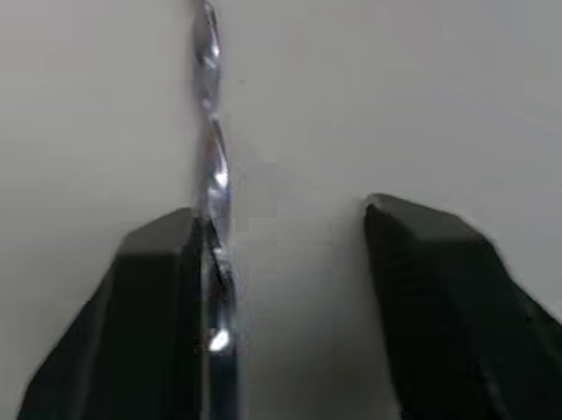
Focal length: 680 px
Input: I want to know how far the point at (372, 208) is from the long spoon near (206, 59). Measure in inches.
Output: 1.5 inches
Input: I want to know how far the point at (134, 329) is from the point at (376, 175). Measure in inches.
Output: 2.1 inches
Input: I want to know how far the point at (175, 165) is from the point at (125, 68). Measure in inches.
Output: 0.8 inches
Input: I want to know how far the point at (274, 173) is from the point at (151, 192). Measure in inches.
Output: 0.8 inches
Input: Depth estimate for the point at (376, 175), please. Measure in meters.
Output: 0.107 meters
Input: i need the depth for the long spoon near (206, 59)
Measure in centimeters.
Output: 11.1 centimeters
